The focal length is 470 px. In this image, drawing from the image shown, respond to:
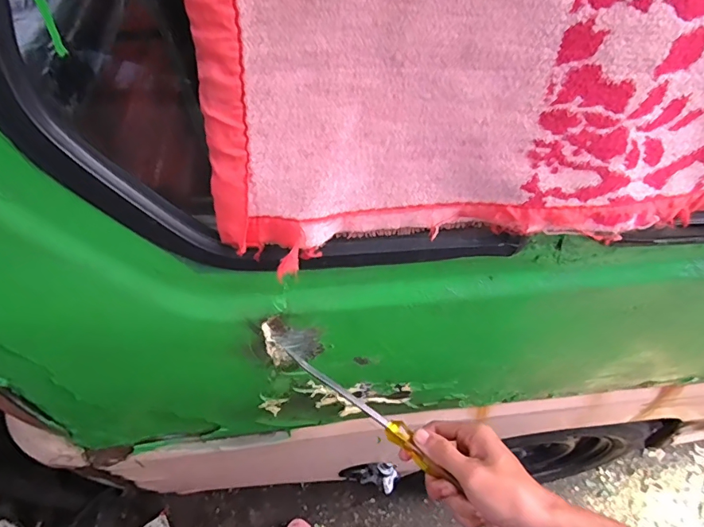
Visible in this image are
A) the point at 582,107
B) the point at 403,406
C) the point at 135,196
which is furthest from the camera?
the point at 403,406

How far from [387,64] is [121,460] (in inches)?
25.48

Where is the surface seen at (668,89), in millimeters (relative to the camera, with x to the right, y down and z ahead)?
(211, -116, 300)

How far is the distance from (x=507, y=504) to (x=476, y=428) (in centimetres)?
6.7

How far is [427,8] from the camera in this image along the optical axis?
0.842ft

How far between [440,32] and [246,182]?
0.15 metres

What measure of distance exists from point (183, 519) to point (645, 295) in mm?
1337

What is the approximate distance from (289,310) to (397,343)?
0.427 ft

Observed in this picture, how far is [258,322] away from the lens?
16.79 inches

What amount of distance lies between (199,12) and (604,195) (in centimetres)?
29.8

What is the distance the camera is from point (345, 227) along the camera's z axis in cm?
36.1

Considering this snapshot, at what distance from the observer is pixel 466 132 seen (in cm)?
30.9

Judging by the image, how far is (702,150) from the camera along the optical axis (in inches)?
13.63

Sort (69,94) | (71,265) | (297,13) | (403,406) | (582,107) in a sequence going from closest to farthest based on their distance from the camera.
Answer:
(297,13) < (582,107) < (71,265) < (69,94) < (403,406)

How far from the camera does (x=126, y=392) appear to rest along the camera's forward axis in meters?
0.50

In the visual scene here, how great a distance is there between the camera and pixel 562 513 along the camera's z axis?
1.222 feet

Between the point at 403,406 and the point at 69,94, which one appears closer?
the point at 69,94

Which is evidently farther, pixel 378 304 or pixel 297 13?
pixel 378 304

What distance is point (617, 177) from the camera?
0.34m

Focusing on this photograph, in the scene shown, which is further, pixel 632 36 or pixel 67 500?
pixel 67 500

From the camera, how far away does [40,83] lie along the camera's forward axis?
467mm

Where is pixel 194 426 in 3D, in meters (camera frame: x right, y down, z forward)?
(-0.201, 0.209, 0.615)

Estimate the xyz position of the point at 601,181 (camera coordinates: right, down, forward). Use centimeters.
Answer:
(18.5, -6.1, 33.5)
